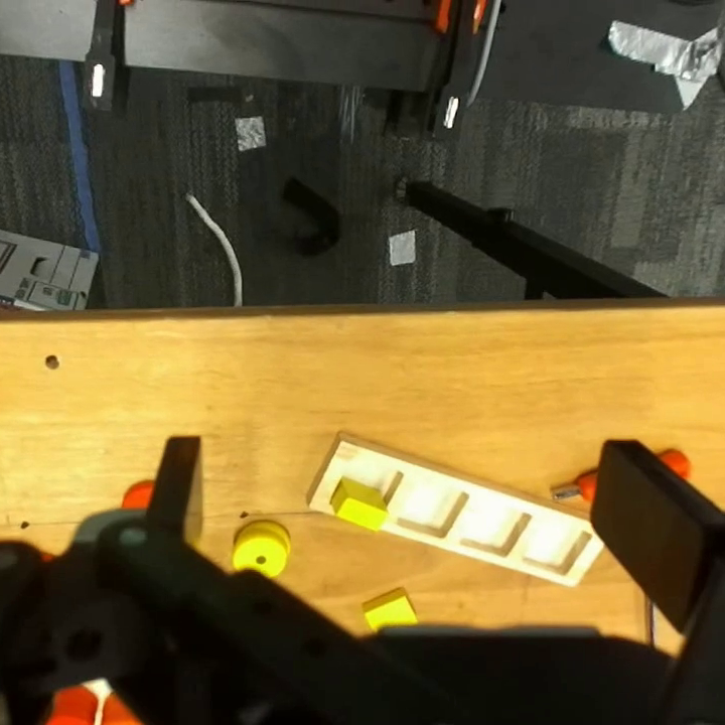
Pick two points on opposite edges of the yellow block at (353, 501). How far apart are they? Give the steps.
Real size ≈ 3.8 cm
Edge pixels: (332, 493), (387, 515)
Apparent size = √((387 − 332)² + (515 − 493)²) = 59 px
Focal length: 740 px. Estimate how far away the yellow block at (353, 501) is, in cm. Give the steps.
Depth = focal length × real size ÷ apparent size = 740 × 3.8 ÷ 59 = 47.7 cm
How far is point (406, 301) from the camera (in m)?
1.37
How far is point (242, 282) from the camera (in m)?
1.33
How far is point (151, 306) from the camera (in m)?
1.33
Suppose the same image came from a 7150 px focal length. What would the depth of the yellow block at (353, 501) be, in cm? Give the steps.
Depth = focal length × real size ÷ apparent size = 7150 × 3.8 ÷ 59 = 460.5 cm
